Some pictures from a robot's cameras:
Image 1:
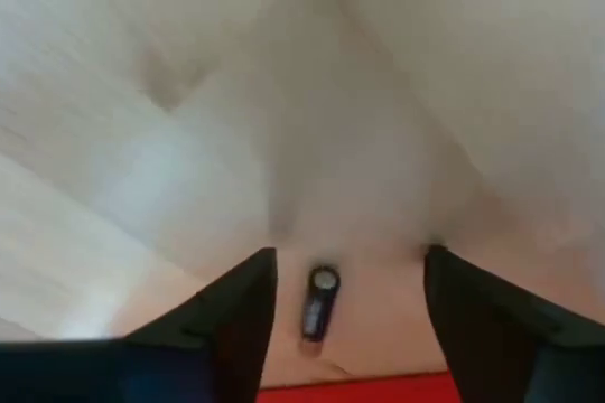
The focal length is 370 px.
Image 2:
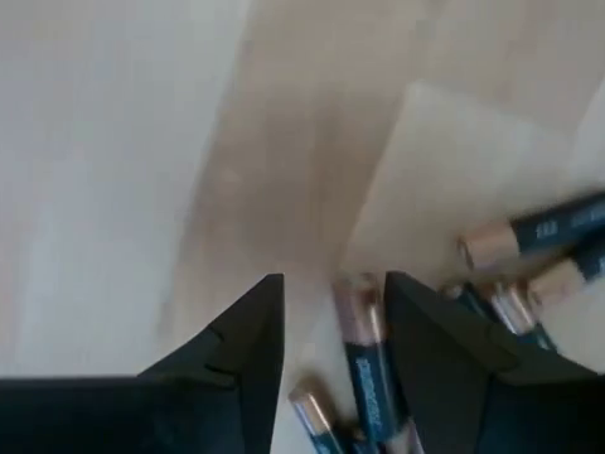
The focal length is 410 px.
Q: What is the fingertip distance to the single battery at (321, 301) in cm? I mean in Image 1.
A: I'd put it at 2.1 cm.
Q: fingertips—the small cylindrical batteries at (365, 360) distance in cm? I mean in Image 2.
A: 2.3 cm in a straight line.
